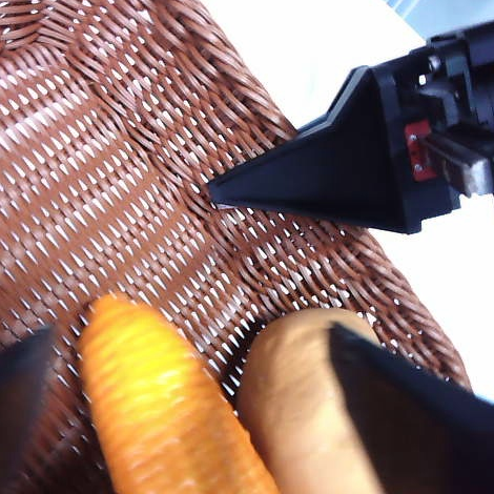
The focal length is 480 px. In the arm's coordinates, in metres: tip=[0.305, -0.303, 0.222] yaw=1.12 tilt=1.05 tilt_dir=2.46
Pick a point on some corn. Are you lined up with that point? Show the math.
Corn: at (164, 400)
Spot straight below the gripper: (136, 400)
Offset right in the image ≈ 0.011 m
Offset up in the image ≈ 0.001 m
Image right, in the arm's axes = (cos(yaw), sin(yaw)) = (cos(1.12), sin(1.12)) = (0.436, 0.900)
Image up, in the arm's axes = (-sin(yaw), cos(yaw)) = (-0.900, 0.436)
Move = offset right × image right + offset up × image up = 0.011 × (0.436, 0.900) + 0.001 × (-0.900, 0.436) = (0.004, 0.010) m
New position = tip + move = (0.305, -0.303) + (0.004, 0.010) = (0.309, -0.293) m
Distance to move = √(0.004² + 0.010²) = 0.011 m
Lined up (within 0.02 m)? 0.011 < 0.02, so yes
